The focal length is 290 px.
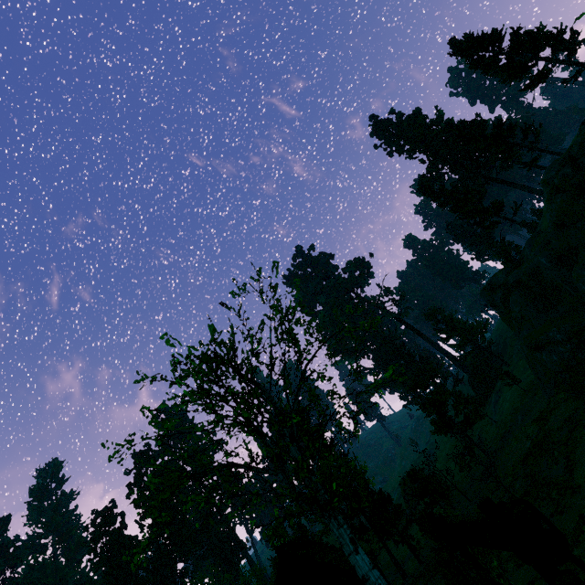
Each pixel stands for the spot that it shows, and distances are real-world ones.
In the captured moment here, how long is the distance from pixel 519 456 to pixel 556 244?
20.0 m

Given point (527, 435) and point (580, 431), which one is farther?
point (527, 435)

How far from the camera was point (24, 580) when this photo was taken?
66062 millimetres

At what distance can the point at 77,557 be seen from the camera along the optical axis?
243 ft

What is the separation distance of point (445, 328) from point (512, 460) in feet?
108

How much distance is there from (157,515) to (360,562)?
314 inches

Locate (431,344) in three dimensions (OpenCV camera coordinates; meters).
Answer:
(31.66, 11.73, 66.44)

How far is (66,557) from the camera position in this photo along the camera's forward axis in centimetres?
7062

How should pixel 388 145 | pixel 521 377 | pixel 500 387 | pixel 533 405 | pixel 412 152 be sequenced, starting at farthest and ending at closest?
pixel 388 145 > pixel 412 152 > pixel 500 387 > pixel 521 377 > pixel 533 405

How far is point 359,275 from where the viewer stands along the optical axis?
240ft

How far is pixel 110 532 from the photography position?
56812 millimetres

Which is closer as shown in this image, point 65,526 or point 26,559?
point 26,559

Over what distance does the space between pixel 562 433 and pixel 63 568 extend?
342 ft

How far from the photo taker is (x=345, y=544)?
34.2 feet

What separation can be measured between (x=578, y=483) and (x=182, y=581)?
7867cm

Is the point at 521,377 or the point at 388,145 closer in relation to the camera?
the point at 521,377

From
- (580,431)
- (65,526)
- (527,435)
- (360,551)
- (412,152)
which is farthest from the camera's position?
(65,526)

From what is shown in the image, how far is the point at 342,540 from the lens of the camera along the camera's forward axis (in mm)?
10516

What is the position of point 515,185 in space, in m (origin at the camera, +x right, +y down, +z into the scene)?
(37.20, -17.88, 48.69)

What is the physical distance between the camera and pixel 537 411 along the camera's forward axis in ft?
93.3

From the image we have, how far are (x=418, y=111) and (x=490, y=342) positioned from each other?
160 feet

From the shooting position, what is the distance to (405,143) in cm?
5575

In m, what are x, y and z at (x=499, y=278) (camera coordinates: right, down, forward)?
(26.14, -1.79, 36.94)
